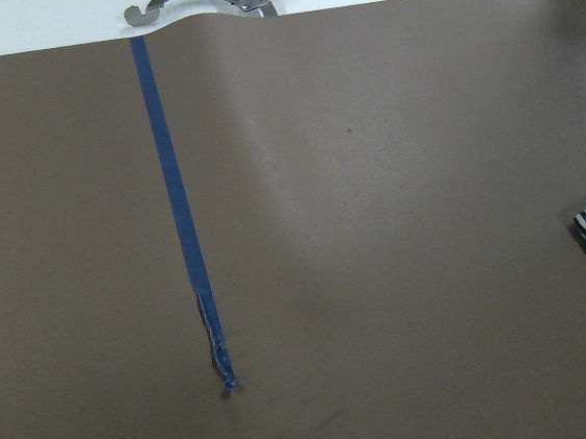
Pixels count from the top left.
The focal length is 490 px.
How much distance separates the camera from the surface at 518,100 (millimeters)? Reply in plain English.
I'd say 355 millimeters.

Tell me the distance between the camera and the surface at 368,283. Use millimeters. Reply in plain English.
Approximately 278 millimeters.

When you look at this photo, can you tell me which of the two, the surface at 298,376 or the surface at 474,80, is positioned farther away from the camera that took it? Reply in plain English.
That's the surface at 474,80.

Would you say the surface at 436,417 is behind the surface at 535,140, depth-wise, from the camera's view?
Nope.

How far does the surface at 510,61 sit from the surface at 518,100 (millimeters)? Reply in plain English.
Around 40 millimeters, point to point.

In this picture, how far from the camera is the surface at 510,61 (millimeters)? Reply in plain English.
374 millimeters, roughly.

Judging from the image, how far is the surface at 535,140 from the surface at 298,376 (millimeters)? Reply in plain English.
Close to 234 millimeters.

